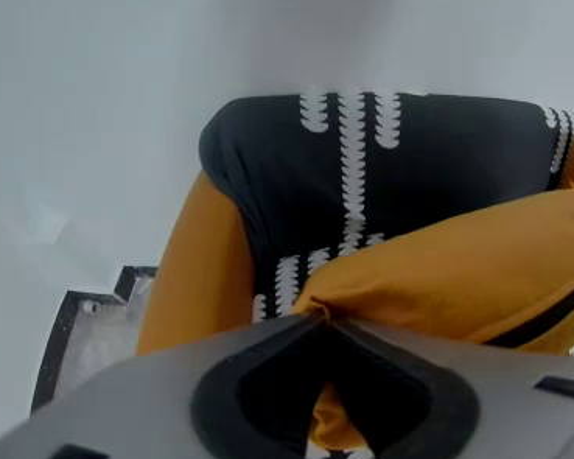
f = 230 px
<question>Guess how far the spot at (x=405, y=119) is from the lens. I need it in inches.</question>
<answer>approx. 14 in</answer>
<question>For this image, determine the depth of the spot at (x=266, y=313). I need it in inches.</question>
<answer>approx. 17 in</answer>
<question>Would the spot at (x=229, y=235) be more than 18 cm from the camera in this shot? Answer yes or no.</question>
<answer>yes</answer>
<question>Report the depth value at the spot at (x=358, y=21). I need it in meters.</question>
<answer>approx. 0.27 m</answer>
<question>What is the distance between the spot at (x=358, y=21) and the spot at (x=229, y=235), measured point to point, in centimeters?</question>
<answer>approx. 40 cm</answer>
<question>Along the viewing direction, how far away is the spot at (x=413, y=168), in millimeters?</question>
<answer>approx. 395 mm</answer>
